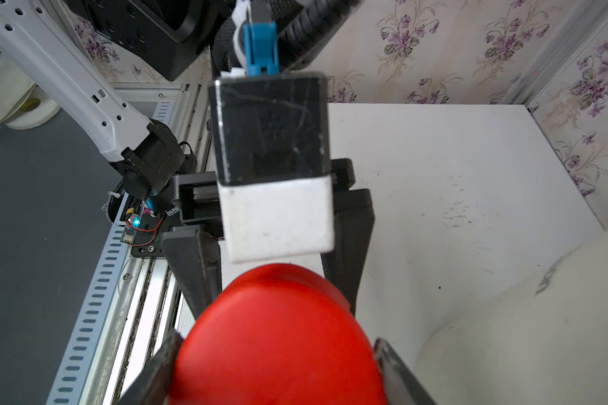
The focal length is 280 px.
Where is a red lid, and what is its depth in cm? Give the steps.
Position in the image: (276, 371)
Edges: (179, 354), (373, 354)
Size in pixels = 373 − 179 = 194 px
Real size ≈ 5.7 cm
Distance = focal length × real size ÷ size in pixels = 280 × 5.7 ÷ 194 = 8.2 cm
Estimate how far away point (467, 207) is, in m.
0.500
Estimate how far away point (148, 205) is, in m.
0.450
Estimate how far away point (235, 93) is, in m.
0.076
